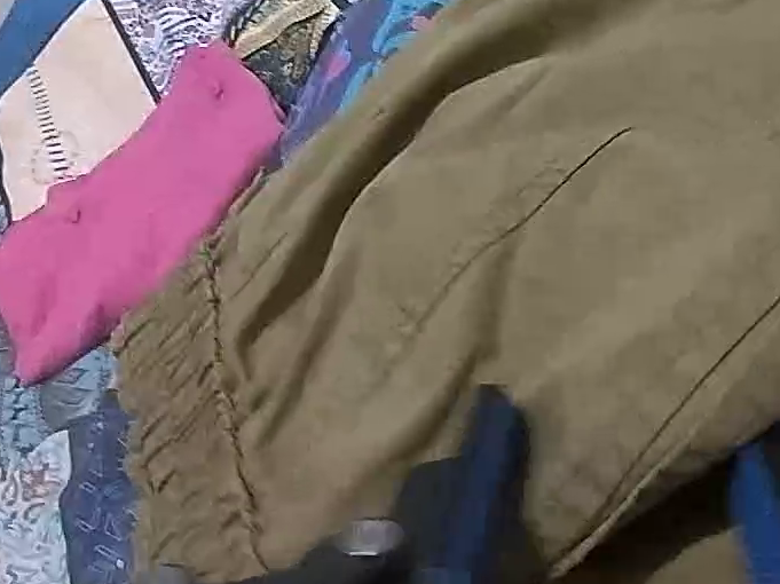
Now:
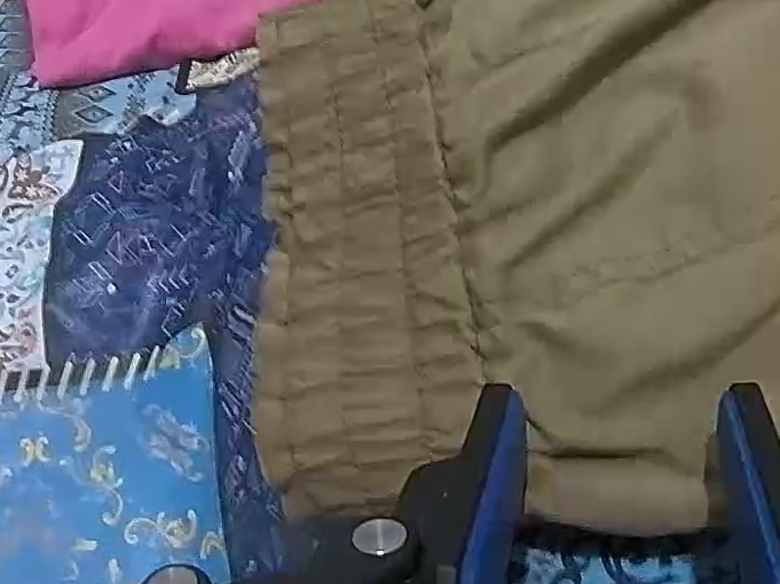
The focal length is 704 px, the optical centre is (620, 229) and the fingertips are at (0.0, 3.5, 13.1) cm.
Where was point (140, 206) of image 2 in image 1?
[121, 483]
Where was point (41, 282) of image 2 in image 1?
[66, 572]
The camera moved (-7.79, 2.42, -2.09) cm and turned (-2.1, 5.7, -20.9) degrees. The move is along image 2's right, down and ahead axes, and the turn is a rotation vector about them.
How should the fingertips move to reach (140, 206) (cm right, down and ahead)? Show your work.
Same point in image 1: (121, 483)
Lens distortion: too large to triangulate
Depth ≈ 25.1 cm
Right of the camera ≈ -20.7 cm
Down from the camera ≈ -1.0 cm
Offset = (right, down, depth) - fingertips = (-20.7, -1.0, 25.1) - (0.0, 3.5, 13.1) = (-20.7, -4.5, 12.0) cm
Is that point where the fingertips would close? no
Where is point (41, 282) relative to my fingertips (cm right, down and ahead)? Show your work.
Same point in image 1: (66, 572)
Lens distortion: too large to triangulate
Depth ≈ 21.9 cm
Right of the camera ≈ -24.2 cm
Down from the camera ≈ 2.2 cm
Offset = (right, down, depth) - fingertips = (-24.2, 2.2, 21.9) - (0.0, 3.5, 13.1) = (-24.2, -1.3, 8.8) cm
Is that point where the fingertips would close? no
